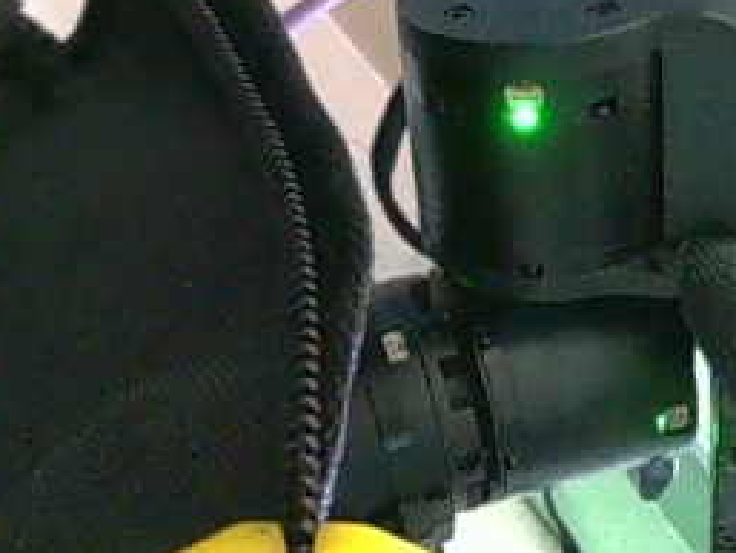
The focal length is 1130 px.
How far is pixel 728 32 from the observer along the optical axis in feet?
0.657

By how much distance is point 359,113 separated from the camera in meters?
0.578

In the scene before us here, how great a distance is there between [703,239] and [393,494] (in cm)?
8.3

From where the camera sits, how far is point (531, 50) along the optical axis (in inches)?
7.82

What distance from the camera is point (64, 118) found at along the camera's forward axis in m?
0.297

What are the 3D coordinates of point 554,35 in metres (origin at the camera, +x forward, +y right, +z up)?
(0.199, 0.033, 0.043)

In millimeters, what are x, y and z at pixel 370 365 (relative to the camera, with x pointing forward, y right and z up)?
(245, 0, -19)

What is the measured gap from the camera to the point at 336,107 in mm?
564

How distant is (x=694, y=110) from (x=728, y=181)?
1.7cm

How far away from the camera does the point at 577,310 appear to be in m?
0.248

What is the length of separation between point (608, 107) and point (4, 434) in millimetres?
140

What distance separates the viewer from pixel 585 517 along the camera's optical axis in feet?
1.622

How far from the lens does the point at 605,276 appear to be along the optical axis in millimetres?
229

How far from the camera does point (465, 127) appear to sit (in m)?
0.213

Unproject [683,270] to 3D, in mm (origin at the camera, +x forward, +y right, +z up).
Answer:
(227, 61, 2)
